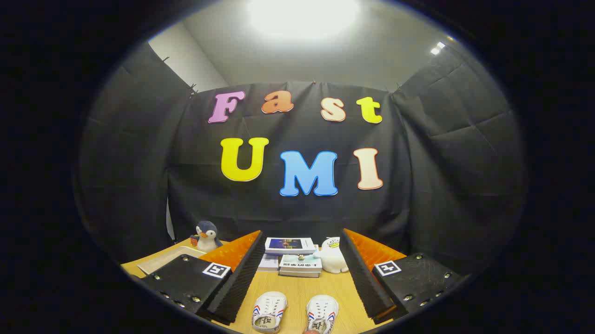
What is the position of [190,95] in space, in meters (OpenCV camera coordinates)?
(-1.068, -0.848, 0.971)

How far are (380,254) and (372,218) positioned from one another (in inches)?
36.65

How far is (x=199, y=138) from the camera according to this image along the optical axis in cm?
94.8

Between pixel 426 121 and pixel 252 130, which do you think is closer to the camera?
pixel 426 121

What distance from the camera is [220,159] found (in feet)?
3.095

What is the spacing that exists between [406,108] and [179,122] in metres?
1.819

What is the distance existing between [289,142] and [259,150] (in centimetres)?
20.9

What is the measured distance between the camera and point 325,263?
515 mm

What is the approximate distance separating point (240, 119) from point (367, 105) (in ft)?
3.201

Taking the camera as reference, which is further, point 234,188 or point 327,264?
point 234,188

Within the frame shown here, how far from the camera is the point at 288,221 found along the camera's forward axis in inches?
36.01

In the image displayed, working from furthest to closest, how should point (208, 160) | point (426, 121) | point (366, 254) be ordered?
point (208, 160) → point (426, 121) → point (366, 254)

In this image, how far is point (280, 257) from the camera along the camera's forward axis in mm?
630

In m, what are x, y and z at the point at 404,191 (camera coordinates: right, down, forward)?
(0.671, 0.143, 0.836)

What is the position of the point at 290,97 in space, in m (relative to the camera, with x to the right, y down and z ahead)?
(-0.086, -0.662, 1.026)

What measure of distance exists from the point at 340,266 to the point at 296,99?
1.203 metres

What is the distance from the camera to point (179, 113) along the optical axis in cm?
88.3

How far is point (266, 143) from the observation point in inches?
38.43

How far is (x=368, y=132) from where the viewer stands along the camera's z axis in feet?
3.190

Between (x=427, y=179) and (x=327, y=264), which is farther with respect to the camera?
(x=427, y=179)

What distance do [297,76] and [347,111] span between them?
3.914ft

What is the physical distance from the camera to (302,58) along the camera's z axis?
4.606ft

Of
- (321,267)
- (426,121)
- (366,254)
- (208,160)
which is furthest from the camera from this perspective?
(208,160)
